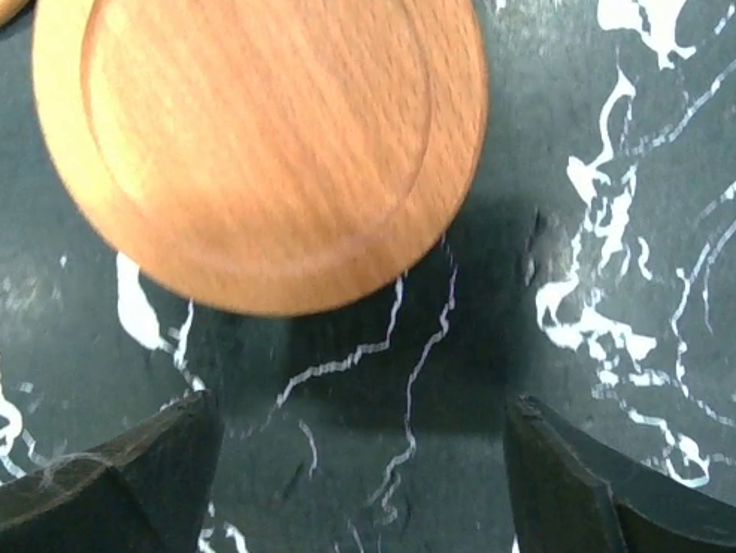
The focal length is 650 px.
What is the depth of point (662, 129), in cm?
13.4
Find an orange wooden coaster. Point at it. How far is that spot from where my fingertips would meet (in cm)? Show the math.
Where the fingertips would meet: at (356, 406), depth ≈ 14.9 cm
Orange wooden coaster: at (260, 91), depth ≈ 12.8 cm
Forward = object depth - fingertip depth = 12.8 - 14.9 = -2.1 cm
Right of the fingertips ≈ -1.8 cm
Down from the fingertips ≈ -6.5 cm
Total distance = √(forward² + right² + down²) = √((-2.1)² + (-1.8)² + (-6.5)²) = 7.1 cm
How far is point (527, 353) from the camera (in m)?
0.156
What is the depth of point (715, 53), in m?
0.127
